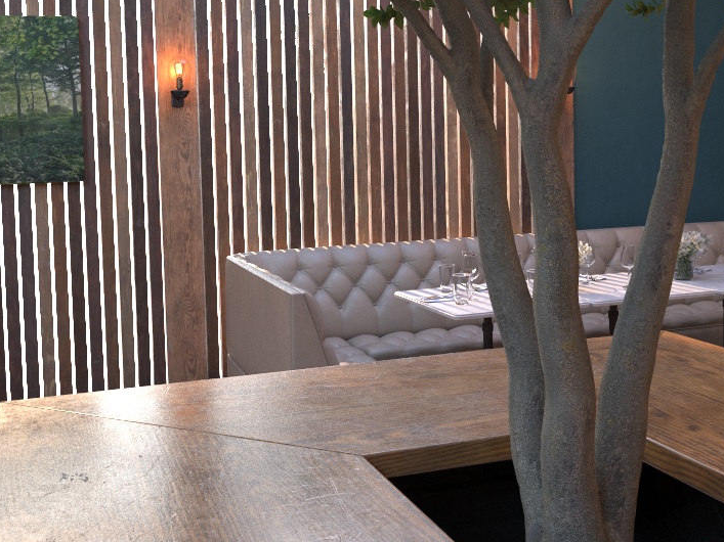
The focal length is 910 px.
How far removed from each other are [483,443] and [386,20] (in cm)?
93

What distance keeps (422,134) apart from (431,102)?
24cm

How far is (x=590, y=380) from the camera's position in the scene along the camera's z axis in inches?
54.4

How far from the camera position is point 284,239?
5958 mm

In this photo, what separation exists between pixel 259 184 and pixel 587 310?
2.45 meters

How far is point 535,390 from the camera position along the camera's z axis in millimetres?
1498

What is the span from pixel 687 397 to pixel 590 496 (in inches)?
26.1

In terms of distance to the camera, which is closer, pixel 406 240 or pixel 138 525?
pixel 138 525

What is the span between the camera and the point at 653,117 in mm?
6892

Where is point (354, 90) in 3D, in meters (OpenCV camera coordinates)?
(-0.05, -1.21, 6.00)

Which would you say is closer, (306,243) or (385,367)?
(385,367)

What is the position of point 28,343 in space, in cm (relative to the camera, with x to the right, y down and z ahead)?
(-203, 44, 548)

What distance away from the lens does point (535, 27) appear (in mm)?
6403

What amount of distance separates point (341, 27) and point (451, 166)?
123 cm

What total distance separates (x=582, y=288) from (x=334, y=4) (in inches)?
95.6

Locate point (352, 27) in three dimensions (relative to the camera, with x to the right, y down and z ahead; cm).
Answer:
(-6, -163, 595)

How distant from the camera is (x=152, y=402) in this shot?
6.55 ft

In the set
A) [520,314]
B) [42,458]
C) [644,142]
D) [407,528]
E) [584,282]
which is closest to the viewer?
[407,528]

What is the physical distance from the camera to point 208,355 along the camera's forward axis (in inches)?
232

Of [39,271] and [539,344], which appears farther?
[39,271]

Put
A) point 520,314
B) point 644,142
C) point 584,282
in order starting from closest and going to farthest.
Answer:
point 520,314, point 584,282, point 644,142

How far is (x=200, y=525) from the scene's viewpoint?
1366mm

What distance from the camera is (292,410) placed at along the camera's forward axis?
1.92 m
